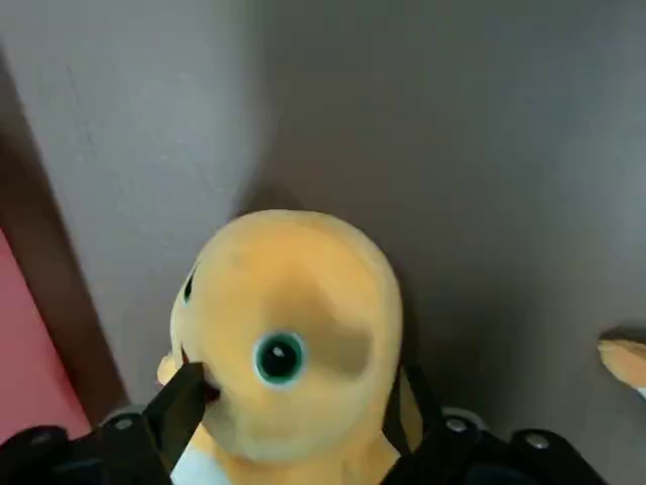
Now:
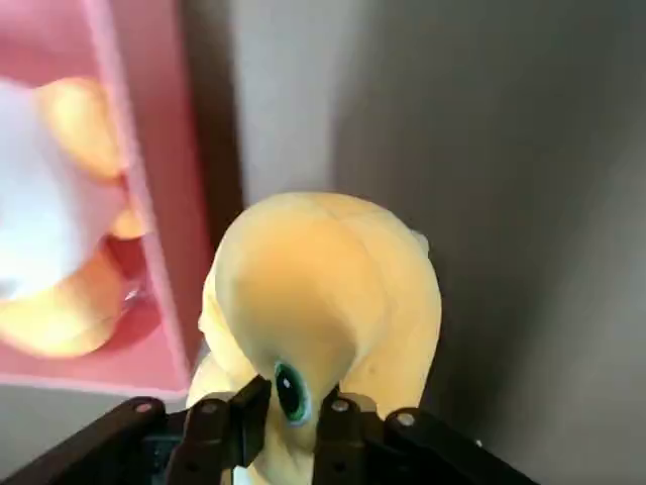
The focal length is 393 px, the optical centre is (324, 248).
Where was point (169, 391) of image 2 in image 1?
out of view
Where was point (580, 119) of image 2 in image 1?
[457, 192]
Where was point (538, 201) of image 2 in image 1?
[433, 286]
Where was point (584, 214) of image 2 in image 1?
[490, 294]
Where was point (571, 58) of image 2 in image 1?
[428, 127]
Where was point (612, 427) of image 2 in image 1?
out of view
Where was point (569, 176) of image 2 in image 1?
[462, 255]
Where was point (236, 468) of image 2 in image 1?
on the gripper
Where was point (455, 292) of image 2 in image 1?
hidden
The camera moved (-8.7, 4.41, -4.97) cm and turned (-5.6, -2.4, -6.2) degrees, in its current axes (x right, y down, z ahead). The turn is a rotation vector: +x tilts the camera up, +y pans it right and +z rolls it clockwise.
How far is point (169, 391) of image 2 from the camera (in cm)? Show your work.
Same point in image 1: out of view, so can't triangulate
Depth by eye ≈ 31.6 cm
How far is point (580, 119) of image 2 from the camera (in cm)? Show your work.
Same point in image 1: (457, 192)
Lens distortion: small
Without the rotation = (457, 192) rotated by (5.6, 2.4, 6.2) degrees = (486, 167)
Parallax in x = 486 - 580 = -94 px
Pixels from centre = 486 - 324 = 162 px
Depth = (focal length · move right - pixels from centre · move ahead) / parallax = (393 · (-8.7) - 162 · (-4.97)) / (-94) = (-3419.1 - (-805.14)) / (-94) = -2613.96 / (-94) = 27.8 cm
